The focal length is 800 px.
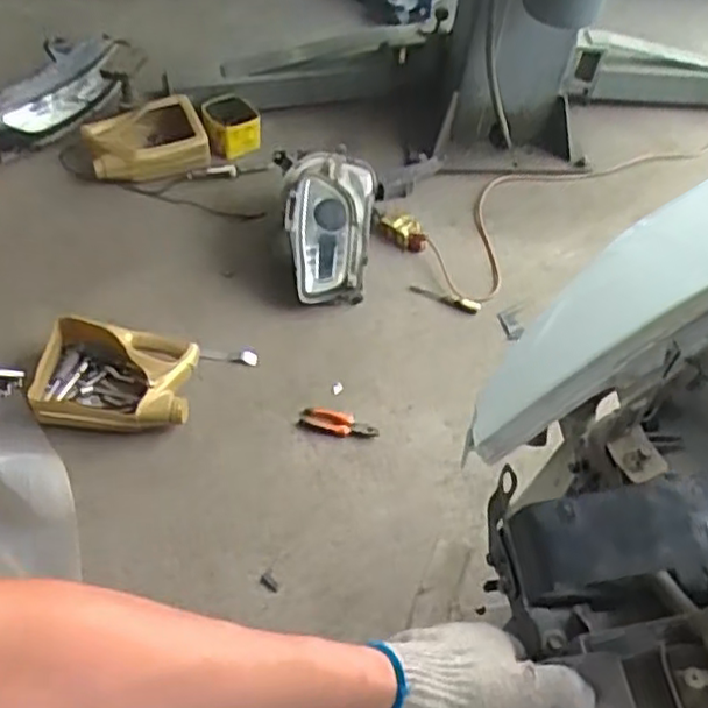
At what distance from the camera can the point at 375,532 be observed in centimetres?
147.8

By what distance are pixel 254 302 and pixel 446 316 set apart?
0.429m

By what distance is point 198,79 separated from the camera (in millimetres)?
2206

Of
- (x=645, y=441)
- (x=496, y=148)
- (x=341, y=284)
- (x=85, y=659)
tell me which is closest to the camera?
(x=85, y=659)

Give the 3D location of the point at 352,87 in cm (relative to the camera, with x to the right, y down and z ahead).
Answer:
(-0.5, -73.8, 221.9)

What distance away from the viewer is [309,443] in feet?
5.146

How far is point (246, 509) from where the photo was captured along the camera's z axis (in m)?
1.529

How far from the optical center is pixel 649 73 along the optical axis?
216.9 cm

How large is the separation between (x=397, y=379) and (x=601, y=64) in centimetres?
119.0

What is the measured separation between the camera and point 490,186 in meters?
2.047

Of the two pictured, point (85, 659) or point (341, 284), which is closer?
point (85, 659)

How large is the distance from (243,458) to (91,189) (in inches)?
37.20

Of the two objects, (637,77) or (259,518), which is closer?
(259,518)

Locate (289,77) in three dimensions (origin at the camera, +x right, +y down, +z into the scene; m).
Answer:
(-0.170, -0.726, 2.100)

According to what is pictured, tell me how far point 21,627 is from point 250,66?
205.3cm

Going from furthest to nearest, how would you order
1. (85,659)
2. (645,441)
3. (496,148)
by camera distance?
(496,148)
(645,441)
(85,659)

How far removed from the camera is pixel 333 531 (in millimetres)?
1478

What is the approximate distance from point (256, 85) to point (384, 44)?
36.7 cm

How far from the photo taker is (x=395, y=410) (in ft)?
5.233

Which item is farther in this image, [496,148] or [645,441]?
[496,148]

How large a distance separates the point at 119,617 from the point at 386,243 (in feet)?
5.221

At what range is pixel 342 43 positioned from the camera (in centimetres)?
218.8

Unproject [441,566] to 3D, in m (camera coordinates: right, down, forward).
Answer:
(0.085, 0.207, 0.786)
